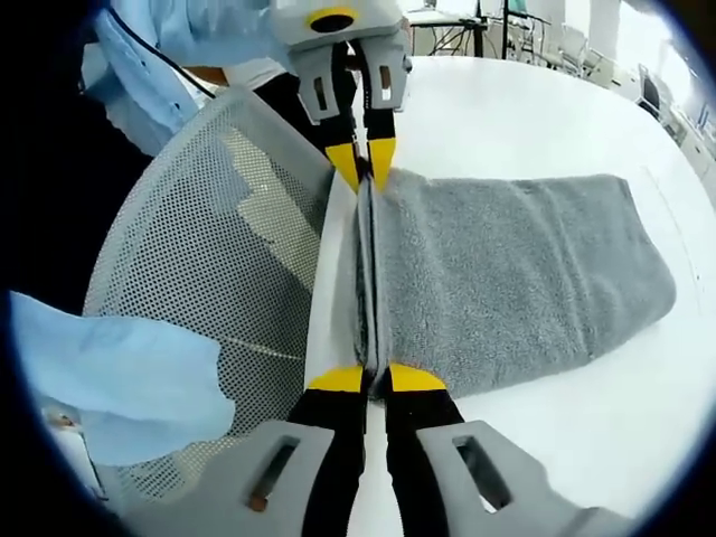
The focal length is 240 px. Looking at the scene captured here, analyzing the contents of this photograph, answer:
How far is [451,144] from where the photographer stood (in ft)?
0.826

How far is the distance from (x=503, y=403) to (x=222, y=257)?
24.7 centimetres

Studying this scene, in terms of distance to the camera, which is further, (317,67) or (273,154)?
(273,154)

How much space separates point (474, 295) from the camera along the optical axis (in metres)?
0.156

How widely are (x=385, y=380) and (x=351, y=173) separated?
147 millimetres

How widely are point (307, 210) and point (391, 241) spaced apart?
0.114m

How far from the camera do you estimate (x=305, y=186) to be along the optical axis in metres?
0.256

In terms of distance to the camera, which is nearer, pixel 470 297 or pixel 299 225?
pixel 470 297

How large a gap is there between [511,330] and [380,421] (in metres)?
0.113

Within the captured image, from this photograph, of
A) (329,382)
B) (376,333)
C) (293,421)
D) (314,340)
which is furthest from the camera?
(314,340)

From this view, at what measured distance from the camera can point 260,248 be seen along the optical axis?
0.197 meters

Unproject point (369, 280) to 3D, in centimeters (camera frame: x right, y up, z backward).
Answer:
(0.1, -1.1, -13.5)

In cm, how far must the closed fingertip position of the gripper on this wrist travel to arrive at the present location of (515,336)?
9.0

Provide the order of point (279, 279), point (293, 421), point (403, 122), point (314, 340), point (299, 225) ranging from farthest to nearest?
1. point (403, 122)
2. point (299, 225)
3. point (279, 279)
4. point (314, 340)
5. point (293, 421)

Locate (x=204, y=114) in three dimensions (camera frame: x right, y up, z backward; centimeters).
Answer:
(-15.6, 13.9, -15.0)

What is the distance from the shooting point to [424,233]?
0.183 metres

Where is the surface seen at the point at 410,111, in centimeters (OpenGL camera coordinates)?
(6.5, 23.1, -30.7)

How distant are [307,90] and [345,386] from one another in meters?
0.189

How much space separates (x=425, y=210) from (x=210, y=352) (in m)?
0.209

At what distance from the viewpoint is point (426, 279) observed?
0.162m

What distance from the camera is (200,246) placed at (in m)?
0.155

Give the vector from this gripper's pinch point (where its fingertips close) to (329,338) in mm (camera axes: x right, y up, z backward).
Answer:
(-42, -7, -54)

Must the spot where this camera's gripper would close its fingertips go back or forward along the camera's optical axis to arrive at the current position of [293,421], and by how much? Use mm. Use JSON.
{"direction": "back", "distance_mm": 66}

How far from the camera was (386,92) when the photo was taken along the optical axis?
5.49 inches

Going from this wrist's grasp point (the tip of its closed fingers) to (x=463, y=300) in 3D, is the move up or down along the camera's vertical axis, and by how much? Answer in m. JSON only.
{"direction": "up", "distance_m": 0.028}

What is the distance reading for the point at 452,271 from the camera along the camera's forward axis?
0.550 ft

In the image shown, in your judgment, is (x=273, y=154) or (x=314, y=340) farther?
(x=273, y=154)
